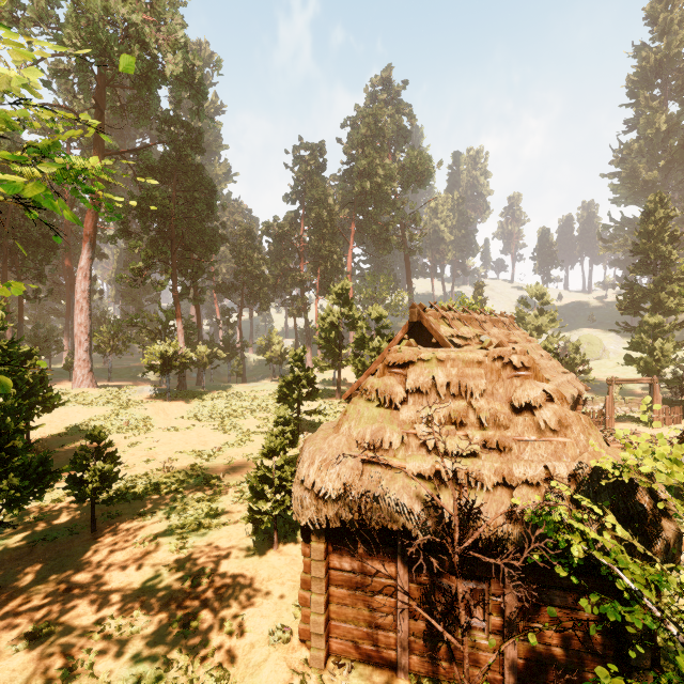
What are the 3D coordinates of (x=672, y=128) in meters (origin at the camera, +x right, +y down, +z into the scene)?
(60.33, -38.89, 62.38)

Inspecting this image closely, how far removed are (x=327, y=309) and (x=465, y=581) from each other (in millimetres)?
26070

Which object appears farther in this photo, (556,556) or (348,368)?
(348,368)

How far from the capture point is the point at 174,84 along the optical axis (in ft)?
123

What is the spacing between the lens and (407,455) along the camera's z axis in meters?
6.86

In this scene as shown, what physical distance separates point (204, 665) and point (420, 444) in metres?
6.75

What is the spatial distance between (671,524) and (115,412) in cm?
3116

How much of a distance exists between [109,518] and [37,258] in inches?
1509

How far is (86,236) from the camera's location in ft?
108

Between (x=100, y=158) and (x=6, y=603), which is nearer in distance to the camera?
(x=6, y=603)

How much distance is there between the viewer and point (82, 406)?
2748 cm

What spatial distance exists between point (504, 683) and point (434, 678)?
4.31ft

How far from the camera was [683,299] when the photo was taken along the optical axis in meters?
37.8

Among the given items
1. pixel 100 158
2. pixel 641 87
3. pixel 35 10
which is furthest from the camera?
pixel 641 87

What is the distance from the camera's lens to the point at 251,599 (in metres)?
9.02

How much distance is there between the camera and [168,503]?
14.2m

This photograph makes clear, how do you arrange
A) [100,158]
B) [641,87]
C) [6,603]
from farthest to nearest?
1. [641,87]
2. [100,158]
3. [6,603]

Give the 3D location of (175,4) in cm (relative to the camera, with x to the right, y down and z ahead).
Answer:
(-1661, -3371, 3419)

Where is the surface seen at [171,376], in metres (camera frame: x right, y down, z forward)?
(-26.60, 5.42, 53.38)

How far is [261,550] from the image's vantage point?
436 inches

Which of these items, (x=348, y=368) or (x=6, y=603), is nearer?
(x=6, y=603)

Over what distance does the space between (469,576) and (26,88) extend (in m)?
10.5

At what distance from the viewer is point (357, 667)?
23.5ft
